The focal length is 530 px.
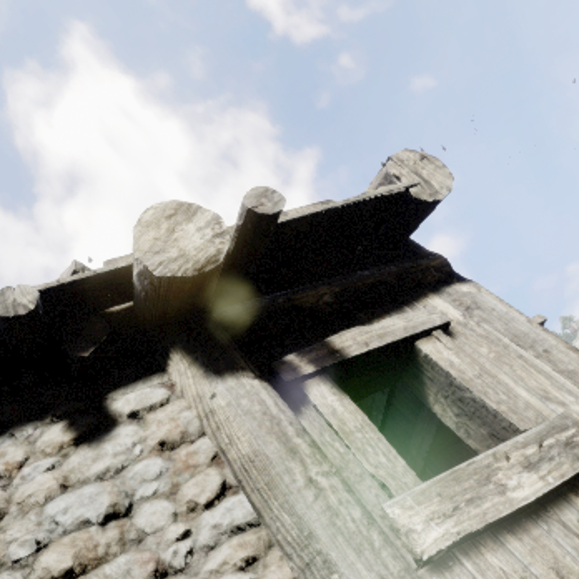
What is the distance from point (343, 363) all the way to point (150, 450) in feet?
4.52

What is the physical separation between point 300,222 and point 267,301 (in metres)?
0.62

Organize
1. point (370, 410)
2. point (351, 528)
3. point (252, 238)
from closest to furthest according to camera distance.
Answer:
point (351, 528) < point (252, 238) < point (370, 410)

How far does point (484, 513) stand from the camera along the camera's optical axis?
2564 mm

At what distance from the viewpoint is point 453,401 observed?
3.53m

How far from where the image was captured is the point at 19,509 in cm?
243

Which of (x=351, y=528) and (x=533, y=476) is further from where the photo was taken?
(x=533, y=476)

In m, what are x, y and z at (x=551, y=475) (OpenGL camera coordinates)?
(1.36, -0.98, -2.77)

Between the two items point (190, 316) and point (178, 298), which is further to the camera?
point (190, 316)

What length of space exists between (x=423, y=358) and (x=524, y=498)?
1221 mm

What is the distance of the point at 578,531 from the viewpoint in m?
2.61

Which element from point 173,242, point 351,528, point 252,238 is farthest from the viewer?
point 252,238

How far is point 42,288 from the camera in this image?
9.69 feet

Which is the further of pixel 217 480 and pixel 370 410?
pixel 370 410

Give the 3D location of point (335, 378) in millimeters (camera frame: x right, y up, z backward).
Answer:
(298, -614, -3543)

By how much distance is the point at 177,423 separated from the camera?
2.91 meters

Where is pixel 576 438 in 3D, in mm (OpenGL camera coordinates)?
(1597, -849, -2990)

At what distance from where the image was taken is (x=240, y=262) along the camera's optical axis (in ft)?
11.5

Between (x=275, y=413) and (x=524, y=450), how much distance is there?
138 centimetres

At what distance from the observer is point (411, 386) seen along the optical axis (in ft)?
12.8

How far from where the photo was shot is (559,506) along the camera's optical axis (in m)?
2.72

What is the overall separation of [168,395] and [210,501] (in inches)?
31.1

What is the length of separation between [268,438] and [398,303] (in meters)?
1.91
